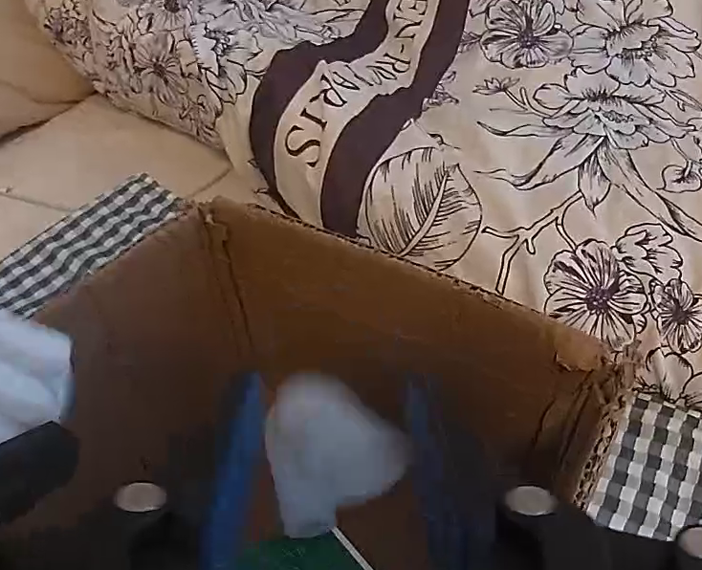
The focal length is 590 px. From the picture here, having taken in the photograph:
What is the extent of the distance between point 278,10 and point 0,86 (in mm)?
397

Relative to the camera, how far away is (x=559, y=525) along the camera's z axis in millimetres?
80

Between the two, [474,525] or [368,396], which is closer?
[474,525]

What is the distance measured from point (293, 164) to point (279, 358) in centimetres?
17.1

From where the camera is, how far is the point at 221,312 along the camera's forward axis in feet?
1.103

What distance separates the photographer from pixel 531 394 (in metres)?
0.242

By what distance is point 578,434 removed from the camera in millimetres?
221

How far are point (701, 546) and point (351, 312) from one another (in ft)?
0.723

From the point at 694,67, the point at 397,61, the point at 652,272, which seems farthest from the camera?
the point at 397,61

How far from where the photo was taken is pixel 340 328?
29.6 cm

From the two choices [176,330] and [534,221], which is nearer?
[176,330]

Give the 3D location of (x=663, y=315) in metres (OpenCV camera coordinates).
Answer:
(0.197, 0.022, 0.336)

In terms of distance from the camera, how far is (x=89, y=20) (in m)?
0.619

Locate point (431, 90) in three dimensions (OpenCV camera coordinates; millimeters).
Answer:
(77, -183, 535)

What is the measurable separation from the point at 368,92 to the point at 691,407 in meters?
0.346

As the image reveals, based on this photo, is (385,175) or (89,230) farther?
(89,230)

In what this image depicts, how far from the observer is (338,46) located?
0.570 meters

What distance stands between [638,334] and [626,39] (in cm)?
32.6

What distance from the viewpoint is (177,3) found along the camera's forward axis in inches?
21.40

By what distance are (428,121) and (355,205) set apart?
121 millimetres

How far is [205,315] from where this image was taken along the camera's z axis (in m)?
0.325

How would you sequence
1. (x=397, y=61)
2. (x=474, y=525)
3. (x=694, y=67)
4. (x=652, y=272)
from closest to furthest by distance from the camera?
1. (x=474, y=525)
2. (x=652, y=272)
3. (x=694, y=67)
4. (x=397, y=61)

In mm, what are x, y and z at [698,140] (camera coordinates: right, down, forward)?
(290, -114, 419)
